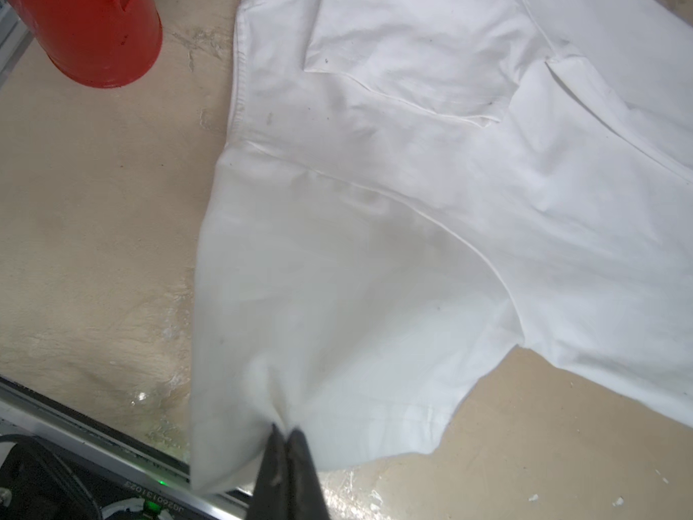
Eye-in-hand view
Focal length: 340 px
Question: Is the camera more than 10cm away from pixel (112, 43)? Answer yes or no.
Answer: Yes

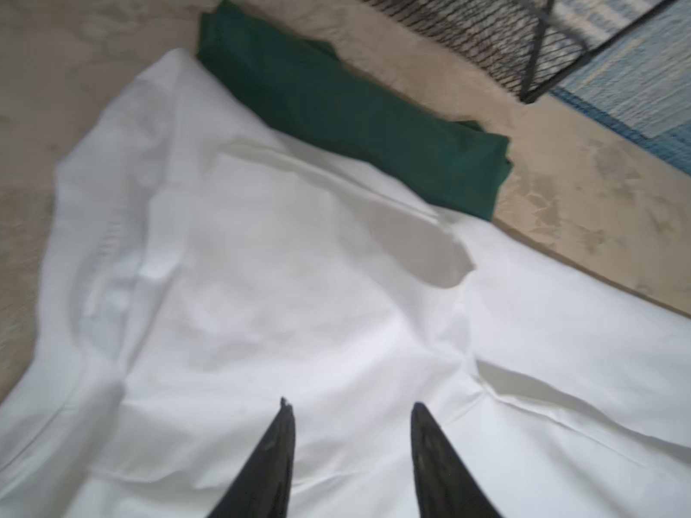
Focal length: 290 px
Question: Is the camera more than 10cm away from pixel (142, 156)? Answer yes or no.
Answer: Yes

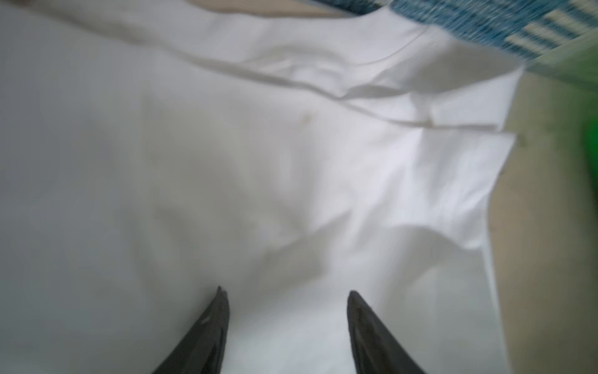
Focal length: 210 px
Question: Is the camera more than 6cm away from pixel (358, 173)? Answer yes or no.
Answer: Yes

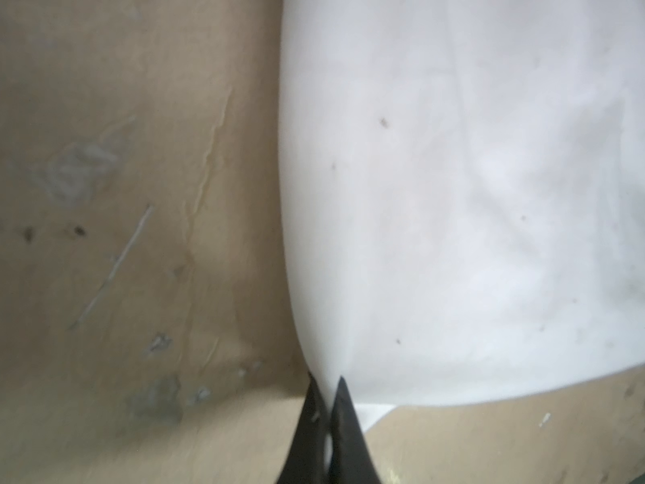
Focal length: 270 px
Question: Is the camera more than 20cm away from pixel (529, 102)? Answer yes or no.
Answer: No

